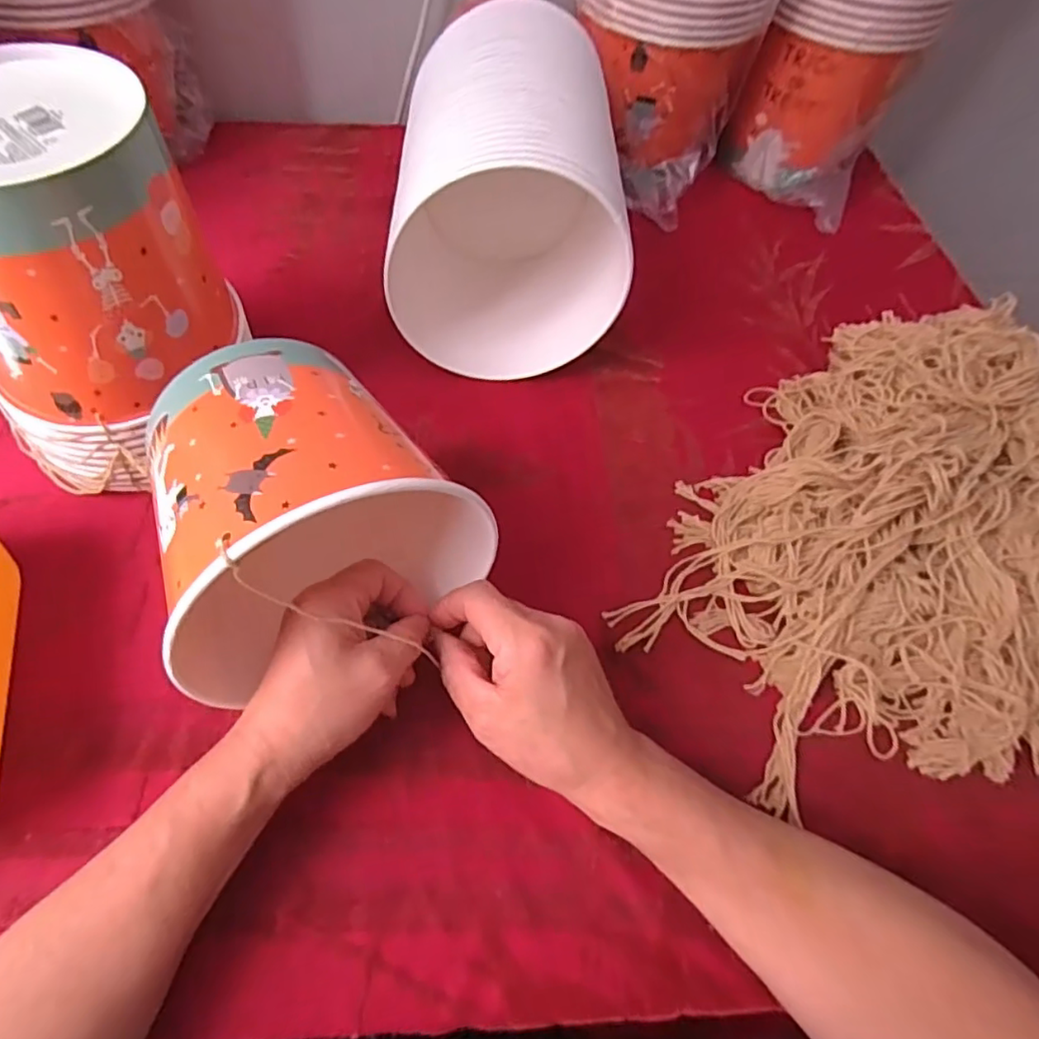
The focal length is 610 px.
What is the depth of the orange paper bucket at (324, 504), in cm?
31.5
